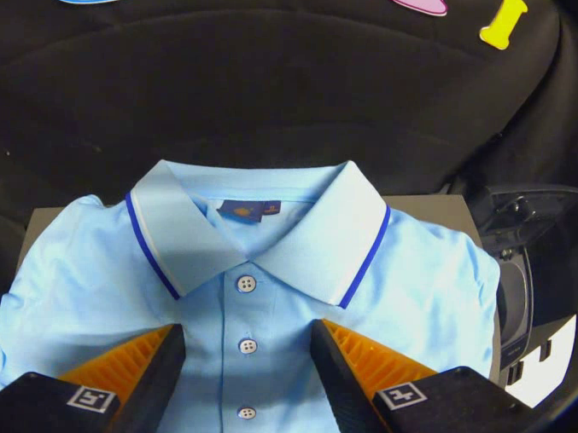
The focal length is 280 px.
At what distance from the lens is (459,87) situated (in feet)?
1.907

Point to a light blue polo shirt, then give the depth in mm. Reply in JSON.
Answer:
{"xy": [242, 319], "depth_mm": 143}

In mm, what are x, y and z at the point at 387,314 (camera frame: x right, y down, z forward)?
(62, 68, 155)

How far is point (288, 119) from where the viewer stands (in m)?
0.625

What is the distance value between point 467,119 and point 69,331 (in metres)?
1.022

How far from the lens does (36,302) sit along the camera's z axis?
0.124 metres

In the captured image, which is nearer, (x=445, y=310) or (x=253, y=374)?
(x=253, y=374)

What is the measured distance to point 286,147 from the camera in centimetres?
71.4

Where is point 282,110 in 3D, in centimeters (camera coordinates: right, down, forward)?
(-0.9, -27.6, 59.4)

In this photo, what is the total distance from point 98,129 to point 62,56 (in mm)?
238

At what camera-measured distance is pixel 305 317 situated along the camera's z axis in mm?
149

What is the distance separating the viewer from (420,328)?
0.499ft

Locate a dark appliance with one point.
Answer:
(519, 278)

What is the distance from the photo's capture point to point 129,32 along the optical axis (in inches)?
12.67

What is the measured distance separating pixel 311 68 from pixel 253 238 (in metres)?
0.494

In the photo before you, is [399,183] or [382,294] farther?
[399,183]

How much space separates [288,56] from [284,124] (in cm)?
20.4

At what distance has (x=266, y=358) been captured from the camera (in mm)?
133

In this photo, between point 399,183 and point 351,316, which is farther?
point 399,183
